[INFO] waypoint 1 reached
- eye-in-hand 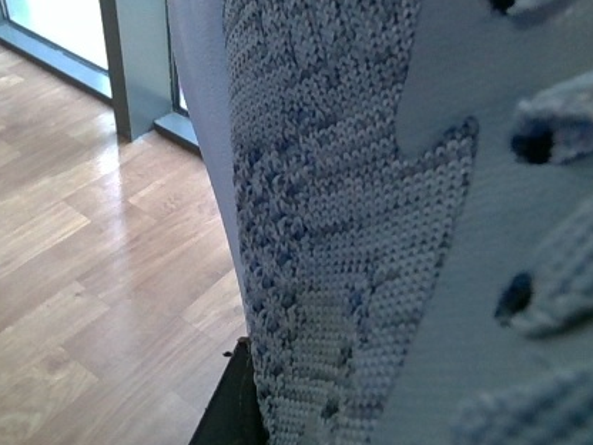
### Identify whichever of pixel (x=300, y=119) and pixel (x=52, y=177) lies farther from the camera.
pixel (x=52, y=177)

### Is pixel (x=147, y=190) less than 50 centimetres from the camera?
nope

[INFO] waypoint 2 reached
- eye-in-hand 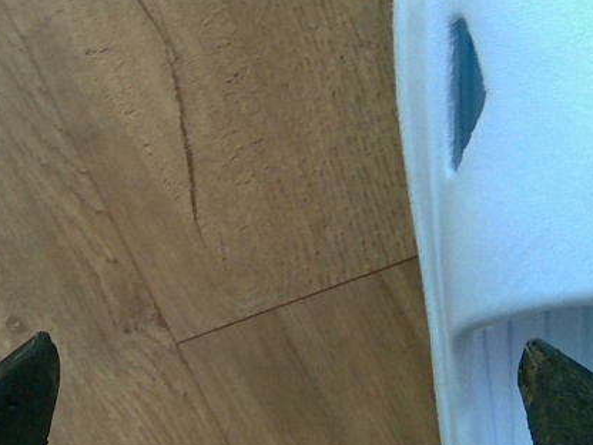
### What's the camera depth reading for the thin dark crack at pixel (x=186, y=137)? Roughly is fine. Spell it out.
sixteen centimetres

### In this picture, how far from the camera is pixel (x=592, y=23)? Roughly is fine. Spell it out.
nine centimetres

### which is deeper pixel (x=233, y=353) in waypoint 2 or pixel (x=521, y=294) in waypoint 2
pixel (x=233, y=353) in waypoint 2

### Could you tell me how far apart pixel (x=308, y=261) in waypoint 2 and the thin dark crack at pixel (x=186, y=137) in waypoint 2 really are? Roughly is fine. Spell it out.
five centimetres

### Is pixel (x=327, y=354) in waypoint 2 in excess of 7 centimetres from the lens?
yep

